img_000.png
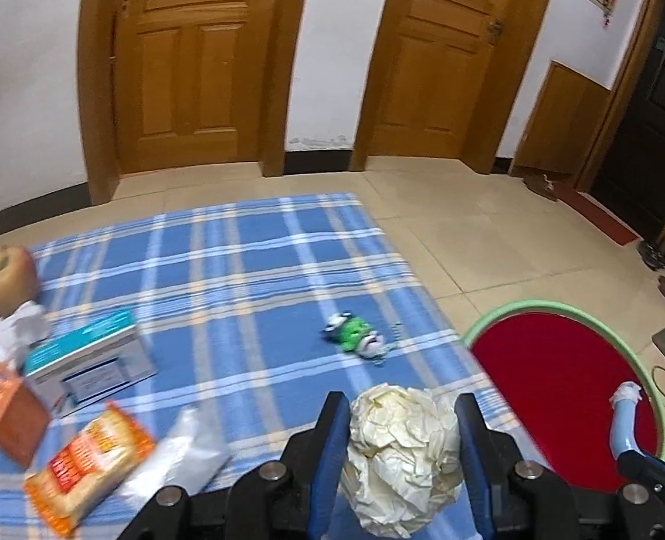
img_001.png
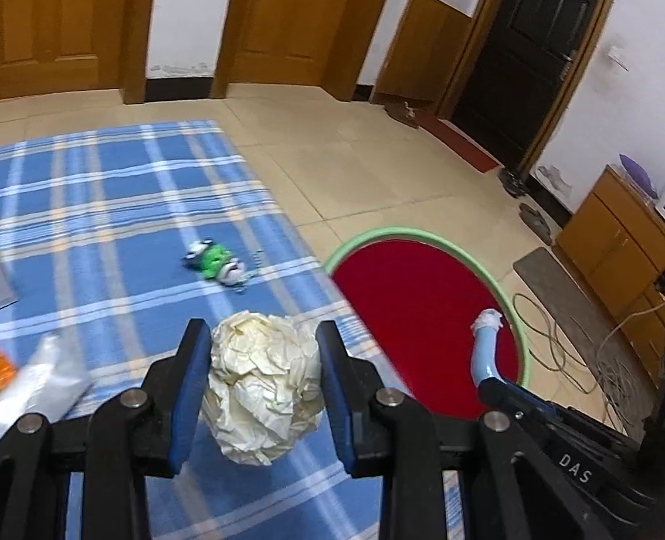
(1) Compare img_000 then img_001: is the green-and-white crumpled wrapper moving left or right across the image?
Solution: left
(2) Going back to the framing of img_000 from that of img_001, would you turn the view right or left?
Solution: left
